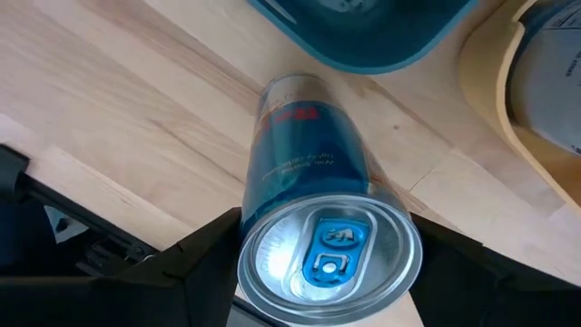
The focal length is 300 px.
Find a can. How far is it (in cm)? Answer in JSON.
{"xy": [329, 262], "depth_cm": 8.3}
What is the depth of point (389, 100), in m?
0.200
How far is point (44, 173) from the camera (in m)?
0.253
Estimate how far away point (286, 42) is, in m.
0.191
